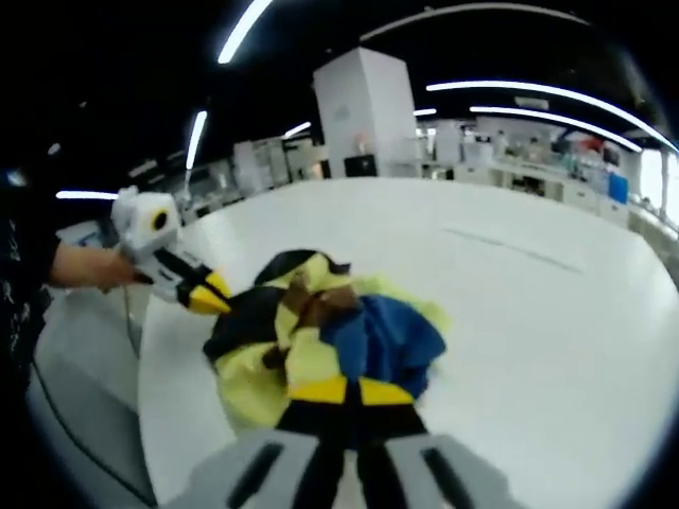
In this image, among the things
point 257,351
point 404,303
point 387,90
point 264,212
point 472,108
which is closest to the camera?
point 257,351

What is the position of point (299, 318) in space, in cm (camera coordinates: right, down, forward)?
(-3.3, 2.9, 14.8)

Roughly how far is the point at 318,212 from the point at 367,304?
1.823 ft

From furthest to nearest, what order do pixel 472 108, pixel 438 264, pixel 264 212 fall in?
pixel 472 108
pixel 264 212
pixel 438 264

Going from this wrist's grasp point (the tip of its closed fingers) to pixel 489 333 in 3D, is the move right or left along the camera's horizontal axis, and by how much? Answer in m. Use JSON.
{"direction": "right", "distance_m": 0.127}

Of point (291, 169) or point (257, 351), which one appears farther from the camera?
point (291, 169)

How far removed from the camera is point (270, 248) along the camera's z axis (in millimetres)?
469

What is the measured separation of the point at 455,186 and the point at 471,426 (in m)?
0.930

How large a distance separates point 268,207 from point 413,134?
2.806 m

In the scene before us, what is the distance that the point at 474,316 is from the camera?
8.13 inches

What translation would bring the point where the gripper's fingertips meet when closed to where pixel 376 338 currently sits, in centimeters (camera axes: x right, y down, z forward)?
(0.8, -1.2, 2.2)

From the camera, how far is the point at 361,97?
6.981 feet

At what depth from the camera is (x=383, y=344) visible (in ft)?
0.481

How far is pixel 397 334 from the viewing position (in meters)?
0.157

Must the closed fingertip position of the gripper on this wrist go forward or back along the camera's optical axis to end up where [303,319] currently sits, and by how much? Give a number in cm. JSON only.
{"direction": "forward", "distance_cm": 2.2}

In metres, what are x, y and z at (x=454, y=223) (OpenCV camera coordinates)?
(0.232, -0.117, 0.440)

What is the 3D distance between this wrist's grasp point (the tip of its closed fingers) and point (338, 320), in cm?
4.2

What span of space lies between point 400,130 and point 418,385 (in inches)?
127.78

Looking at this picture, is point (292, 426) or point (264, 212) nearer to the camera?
point (292, 426)

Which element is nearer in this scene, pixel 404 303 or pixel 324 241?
pixel 404 303

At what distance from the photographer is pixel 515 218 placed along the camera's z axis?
42.7 cm

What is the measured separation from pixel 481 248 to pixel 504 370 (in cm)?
24.2

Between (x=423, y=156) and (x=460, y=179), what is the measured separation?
1.915 feet

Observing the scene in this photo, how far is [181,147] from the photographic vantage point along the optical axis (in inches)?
136.35

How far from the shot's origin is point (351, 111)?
7.656 feet

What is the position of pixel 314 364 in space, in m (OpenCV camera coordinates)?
(-0.021, 0.055, 0.132)

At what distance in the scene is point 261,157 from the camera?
513.6 cm
